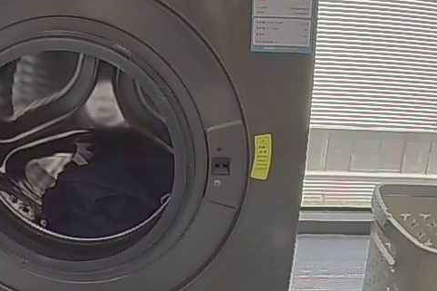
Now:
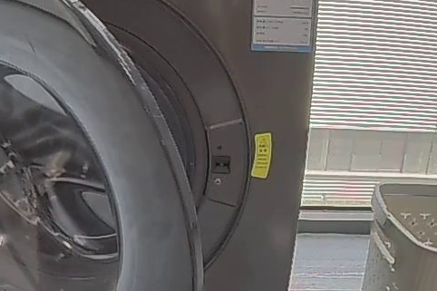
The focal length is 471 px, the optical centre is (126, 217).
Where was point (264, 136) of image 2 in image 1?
[264, 137]
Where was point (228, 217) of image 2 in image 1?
[228, 218]
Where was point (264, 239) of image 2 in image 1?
[263, 241]
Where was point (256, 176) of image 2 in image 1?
[255, 177]
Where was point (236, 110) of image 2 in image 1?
[235, 111]
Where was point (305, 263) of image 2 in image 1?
[304, 264]
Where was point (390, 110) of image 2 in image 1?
[389, 110]
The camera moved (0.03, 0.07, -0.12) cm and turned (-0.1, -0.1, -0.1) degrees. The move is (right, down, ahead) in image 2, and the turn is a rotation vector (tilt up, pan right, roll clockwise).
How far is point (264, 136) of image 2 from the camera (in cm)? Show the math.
Match in image 1: (264, 137)
Lens distortion: small
Without the rotation = (264, 137) rotated by (0.1, 0.1, 0.1) degrees = (265, 136)
Disparity in x = 265 - 264 = 1 px, too small to triangulate
Depth by eye ≈ 52.5 cm
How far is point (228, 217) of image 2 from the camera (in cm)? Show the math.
Match in image 1: (228, 218)
Lens distortion: small
Without the rotation = (228, 218) rotated by (0.1, 0.1, 0.1) degrees = (229, 217)
Disparity in x = 229 - 228 = 1 px, too small to triangulate
Depth by eye ≈ 57.9 cm
